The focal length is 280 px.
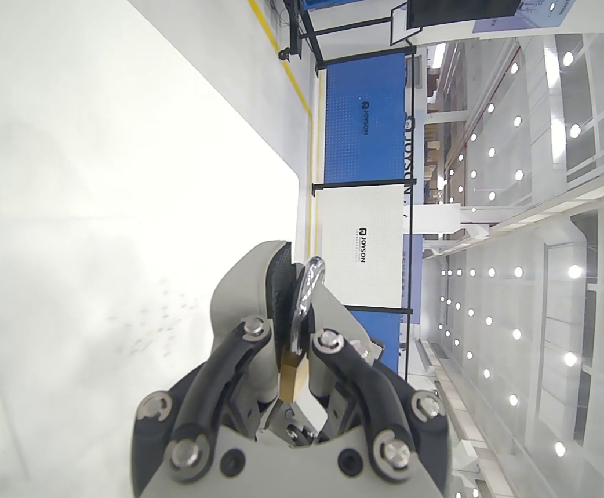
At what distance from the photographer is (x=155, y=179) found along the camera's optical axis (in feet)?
0.960

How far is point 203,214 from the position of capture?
370 mm

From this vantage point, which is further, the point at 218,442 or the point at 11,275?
the point at 11,275

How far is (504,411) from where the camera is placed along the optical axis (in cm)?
545.9

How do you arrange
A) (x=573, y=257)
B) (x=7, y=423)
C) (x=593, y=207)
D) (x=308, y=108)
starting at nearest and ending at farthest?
(x=7, y=423), (x=308, y=108), (x=593, y=207), (x=573, y=257)

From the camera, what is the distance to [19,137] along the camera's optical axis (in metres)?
0.177

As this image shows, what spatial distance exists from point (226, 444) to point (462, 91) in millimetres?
7946

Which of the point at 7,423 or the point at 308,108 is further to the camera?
the point at 308,108

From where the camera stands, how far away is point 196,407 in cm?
6.8

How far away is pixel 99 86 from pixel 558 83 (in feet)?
19.783

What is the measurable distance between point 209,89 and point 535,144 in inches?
229.60

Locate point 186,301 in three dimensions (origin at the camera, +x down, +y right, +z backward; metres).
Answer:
(0.066, -0.145, -0.342)

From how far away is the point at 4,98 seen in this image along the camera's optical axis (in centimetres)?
16.7

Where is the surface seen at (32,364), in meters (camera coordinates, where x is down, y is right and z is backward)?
(0.083, -0.196, -0.182)

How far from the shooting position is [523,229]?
17.390 feet

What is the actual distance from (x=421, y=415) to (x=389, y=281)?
10.222ft

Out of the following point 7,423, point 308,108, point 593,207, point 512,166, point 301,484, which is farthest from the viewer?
point 512,166

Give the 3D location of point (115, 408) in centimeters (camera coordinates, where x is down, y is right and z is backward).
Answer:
(15.3, -18.0, -24.6)

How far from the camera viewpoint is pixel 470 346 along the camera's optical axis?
21.964ft

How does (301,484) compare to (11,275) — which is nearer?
(301,484)

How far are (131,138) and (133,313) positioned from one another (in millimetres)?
169

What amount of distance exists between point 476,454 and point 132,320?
751.7cm

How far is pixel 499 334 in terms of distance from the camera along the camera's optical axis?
5.773 meters
